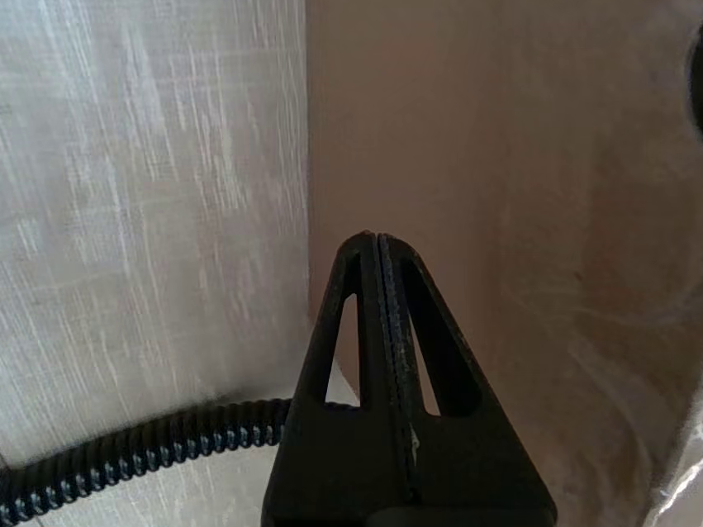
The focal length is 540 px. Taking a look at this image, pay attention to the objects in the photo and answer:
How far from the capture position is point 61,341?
0.731 ft

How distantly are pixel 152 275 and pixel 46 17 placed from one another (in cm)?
10.1

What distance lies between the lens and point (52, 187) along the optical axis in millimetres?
197

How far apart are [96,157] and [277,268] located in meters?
0.089

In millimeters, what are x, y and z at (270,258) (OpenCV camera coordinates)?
(-38, -2, 245)

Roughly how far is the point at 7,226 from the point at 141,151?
0.057 metres

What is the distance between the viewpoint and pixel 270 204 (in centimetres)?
23.4

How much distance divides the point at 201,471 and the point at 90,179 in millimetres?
173

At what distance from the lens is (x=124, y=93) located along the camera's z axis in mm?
192

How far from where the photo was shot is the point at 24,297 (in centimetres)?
21.0

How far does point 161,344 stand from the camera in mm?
240

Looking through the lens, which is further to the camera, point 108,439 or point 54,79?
point 108,439

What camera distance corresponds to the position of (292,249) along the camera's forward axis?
248mm

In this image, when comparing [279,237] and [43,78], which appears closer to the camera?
[43,78]

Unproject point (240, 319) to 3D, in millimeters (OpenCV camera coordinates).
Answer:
(-54, 26, 252)

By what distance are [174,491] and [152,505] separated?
0.015 metres

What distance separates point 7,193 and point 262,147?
96 millimetres

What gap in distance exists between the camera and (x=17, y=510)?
22.6cm

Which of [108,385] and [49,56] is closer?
[49,56]

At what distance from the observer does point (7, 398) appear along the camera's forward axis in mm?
224

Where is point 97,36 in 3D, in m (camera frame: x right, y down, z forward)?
(-0.087, -0.076, 0.181)
